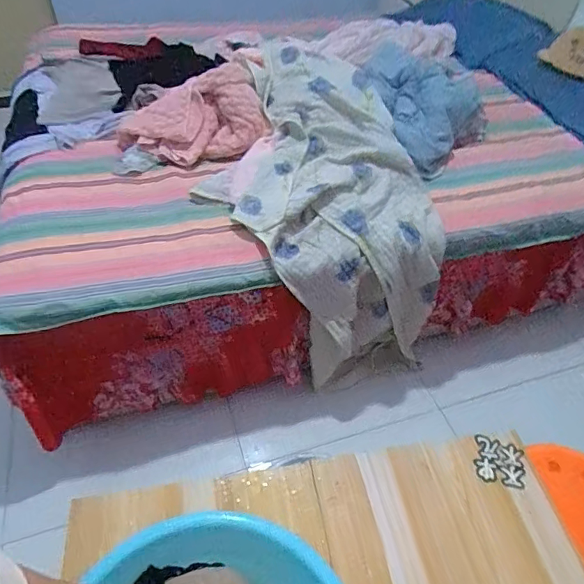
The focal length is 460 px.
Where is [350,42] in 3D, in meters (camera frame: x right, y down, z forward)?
(0.220, -0.945, 1.753)

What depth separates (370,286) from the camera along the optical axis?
117.5 cm

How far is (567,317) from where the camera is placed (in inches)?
64.05

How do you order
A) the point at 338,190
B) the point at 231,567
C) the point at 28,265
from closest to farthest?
the point at 231,567 < the point at 28,265 < the point at 338,190

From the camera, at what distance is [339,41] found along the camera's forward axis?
67.48 inches

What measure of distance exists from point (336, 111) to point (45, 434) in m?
1.114

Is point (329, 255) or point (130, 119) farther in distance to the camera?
point (130, 119)

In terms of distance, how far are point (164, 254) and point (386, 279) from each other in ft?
1.803

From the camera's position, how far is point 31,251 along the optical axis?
1.061m

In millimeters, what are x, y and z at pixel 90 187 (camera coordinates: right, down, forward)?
(-533, -275, 1226)

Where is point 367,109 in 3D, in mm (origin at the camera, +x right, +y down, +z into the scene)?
(204, -492, 1252)

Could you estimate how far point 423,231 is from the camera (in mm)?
1183

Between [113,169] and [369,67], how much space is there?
0.789 meters

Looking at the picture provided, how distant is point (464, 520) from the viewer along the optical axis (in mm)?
682

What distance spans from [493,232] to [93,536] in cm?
111.9

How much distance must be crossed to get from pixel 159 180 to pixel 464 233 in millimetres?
823

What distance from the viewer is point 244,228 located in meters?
1.122

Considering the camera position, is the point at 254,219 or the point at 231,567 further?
the point at 254,219

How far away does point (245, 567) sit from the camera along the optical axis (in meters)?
0.550

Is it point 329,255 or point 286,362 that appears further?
point 286,362

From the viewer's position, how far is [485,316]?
149.1cm

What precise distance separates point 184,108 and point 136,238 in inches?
17.96

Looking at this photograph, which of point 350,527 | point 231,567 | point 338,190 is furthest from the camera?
point 338,190
